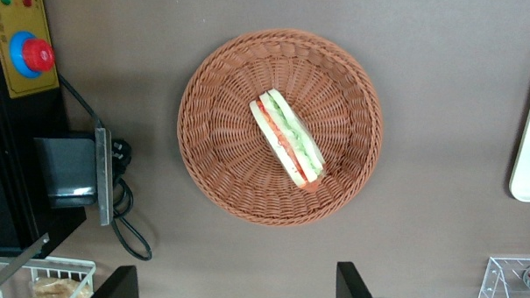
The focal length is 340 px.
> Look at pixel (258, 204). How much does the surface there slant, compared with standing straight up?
35°
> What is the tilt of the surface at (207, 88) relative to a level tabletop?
61°
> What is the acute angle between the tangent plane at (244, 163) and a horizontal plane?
2°
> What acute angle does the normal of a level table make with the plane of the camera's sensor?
70°
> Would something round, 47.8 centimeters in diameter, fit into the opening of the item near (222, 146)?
no
